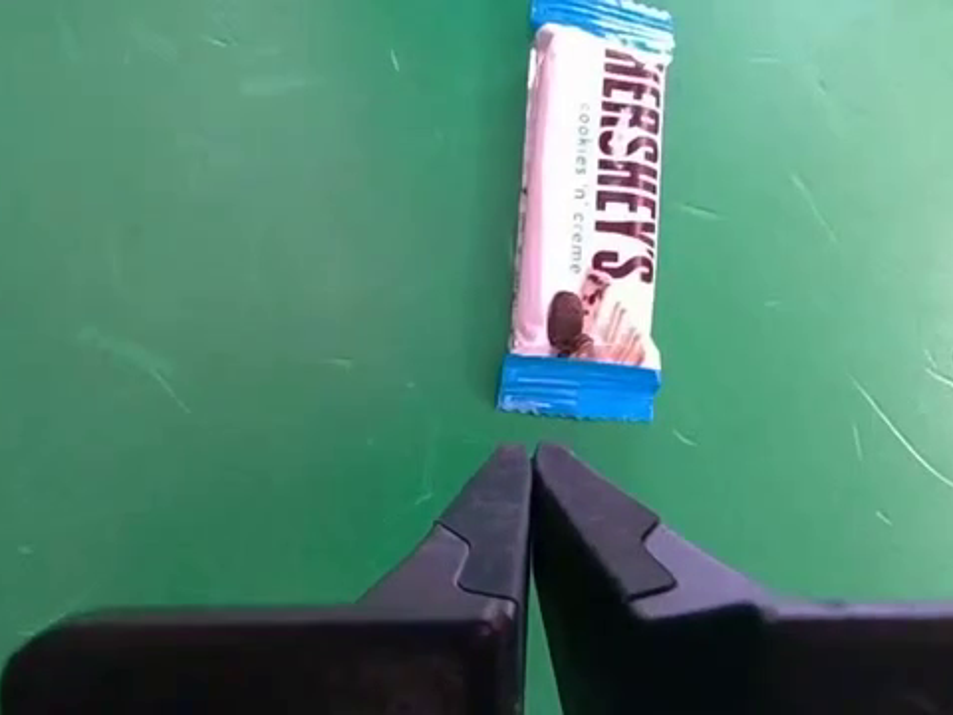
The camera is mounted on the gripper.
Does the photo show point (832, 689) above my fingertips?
No.
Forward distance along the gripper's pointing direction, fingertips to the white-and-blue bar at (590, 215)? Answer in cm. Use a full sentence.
For the fingertips to be even with the white-and-blue bar at (590, 215), the arm must advance 3.6 centimetres.
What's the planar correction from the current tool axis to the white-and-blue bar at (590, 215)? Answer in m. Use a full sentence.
To line the gripper up with the white-and-blue bar at (590, 215) in its own frame, it should move 0.013 metres to the right and 0.037 metres up.
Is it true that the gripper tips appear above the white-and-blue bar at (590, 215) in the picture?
No.
